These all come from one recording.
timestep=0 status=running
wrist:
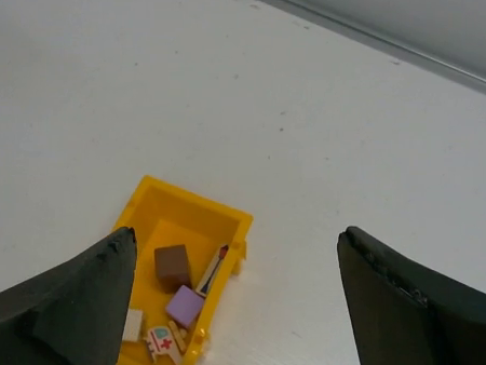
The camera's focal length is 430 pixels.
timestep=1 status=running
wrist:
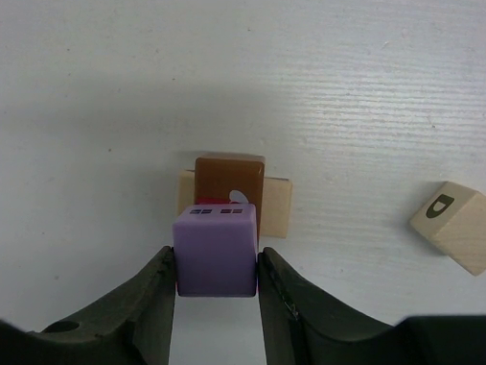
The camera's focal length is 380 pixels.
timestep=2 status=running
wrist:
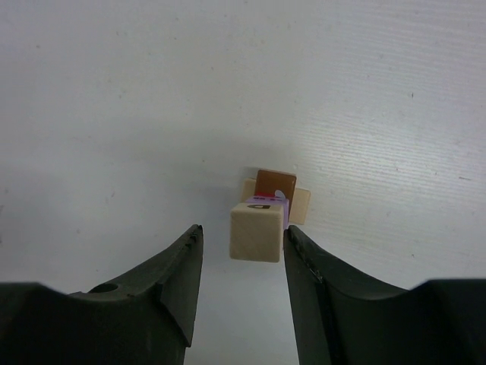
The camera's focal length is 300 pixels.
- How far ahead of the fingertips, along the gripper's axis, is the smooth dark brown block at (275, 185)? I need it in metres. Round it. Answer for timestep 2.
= 0.07
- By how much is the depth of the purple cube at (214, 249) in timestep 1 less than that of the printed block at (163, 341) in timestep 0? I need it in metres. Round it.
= 0.27
